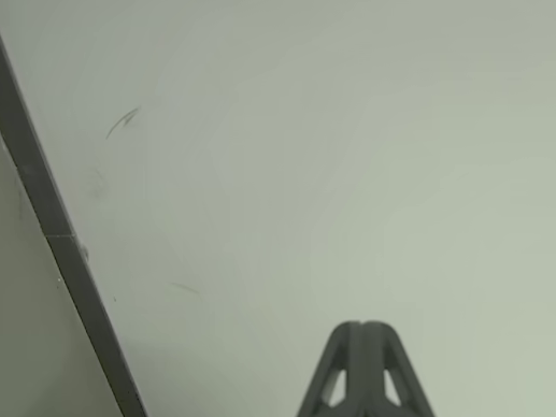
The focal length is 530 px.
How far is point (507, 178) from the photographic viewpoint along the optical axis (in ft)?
1.416

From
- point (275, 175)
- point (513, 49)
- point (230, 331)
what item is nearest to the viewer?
point (513, 49)

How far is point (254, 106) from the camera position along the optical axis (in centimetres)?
47.9

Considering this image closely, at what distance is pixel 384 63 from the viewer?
436 mm

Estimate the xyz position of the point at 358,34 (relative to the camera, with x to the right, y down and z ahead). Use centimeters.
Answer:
(6.5, -13.6, 43.6)

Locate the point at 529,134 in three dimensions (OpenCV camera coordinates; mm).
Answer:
(205, -63, 416)

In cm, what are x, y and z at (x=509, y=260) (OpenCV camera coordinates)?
(21.1, 4.5, 45.3)

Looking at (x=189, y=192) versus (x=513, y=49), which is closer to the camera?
(x=513, y=49)

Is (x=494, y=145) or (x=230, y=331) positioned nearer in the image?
(x=494, y=145)

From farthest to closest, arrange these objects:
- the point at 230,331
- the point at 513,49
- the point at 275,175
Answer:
the point at 230,331, the point at 275,175, the point at 513,49

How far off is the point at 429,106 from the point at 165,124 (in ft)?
0.777

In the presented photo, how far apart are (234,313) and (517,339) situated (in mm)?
294

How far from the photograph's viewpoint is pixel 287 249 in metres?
0.515

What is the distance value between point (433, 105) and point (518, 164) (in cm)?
8.7

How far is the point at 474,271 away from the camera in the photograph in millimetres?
466

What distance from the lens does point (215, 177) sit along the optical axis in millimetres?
513

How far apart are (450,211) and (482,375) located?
0.188 m

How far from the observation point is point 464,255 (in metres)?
0.465

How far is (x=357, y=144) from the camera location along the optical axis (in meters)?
0.462

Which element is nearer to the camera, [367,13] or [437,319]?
[367,13]

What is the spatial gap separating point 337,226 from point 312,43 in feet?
0.511

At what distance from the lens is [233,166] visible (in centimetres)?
50.3

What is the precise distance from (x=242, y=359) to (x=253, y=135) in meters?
0.252
